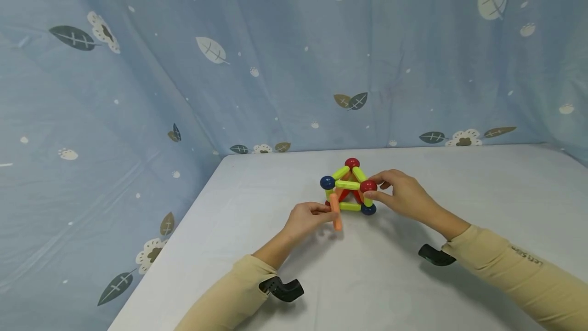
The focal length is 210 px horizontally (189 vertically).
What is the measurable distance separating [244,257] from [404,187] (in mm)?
298

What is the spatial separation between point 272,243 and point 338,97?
1.421 ft

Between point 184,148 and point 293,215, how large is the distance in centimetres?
45.8

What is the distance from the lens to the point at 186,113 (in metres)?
0.68

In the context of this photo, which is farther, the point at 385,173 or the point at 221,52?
the point at 221,52

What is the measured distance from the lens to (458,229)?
1.010 ft

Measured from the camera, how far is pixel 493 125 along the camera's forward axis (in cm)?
57.5

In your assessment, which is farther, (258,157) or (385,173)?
(258,157)

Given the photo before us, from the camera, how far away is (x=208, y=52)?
55.0cm

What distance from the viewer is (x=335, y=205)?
444 mm

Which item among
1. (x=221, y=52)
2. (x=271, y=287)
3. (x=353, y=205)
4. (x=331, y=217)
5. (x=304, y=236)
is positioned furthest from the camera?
(x=221, y=52)

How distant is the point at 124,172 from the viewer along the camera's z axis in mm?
467

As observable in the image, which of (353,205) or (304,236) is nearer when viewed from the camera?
(304,236)

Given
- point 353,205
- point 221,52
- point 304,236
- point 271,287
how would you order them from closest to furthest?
point 271,287, point 304,236, point 353,205, point 221,52

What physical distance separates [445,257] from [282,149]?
0.54 metres

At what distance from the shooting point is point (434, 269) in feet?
1.29

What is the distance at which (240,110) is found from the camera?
65.7 cm

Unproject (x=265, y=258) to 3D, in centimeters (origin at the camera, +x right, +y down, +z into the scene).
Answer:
(-5.1, 17.3, 35.7)

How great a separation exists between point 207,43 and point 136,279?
0.64 metres

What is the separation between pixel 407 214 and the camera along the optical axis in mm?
346

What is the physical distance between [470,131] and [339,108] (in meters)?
0.38

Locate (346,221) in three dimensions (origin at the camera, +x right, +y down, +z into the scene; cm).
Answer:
(11.7, 14.4, 49.2)

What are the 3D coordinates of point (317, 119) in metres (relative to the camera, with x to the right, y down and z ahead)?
(0.064, -0.151, 0.638)
